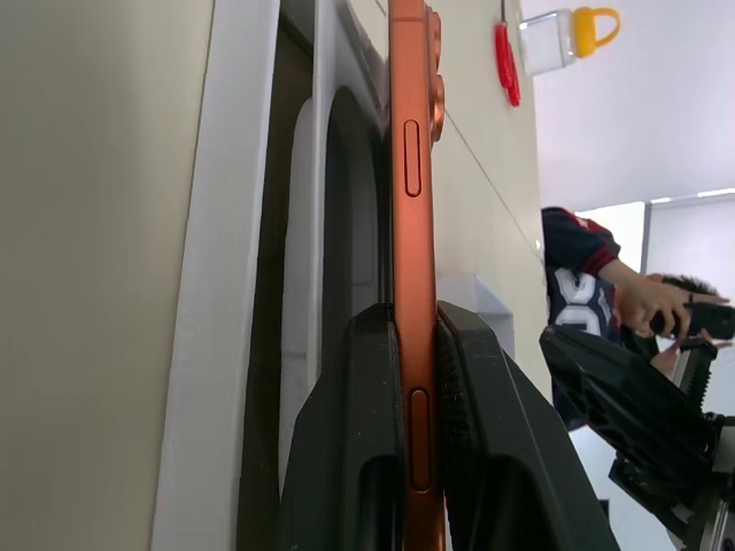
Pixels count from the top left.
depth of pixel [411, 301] 8.3 cm
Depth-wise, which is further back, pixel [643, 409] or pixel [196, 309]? pixel [643, 409]
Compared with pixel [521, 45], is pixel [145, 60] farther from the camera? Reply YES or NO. NO
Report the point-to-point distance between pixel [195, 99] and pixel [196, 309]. 5.5 cm
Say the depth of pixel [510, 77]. 51.8 cm
